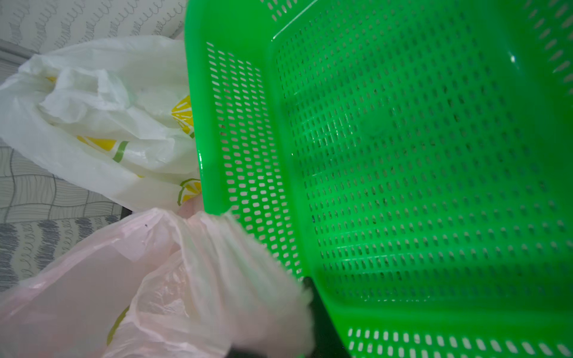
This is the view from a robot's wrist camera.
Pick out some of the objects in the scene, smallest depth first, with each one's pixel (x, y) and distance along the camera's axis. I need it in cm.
1. green plastic basket: [411, 160], 17.0 cm
2. white plastic bag: [112, 118], 21.0 cm

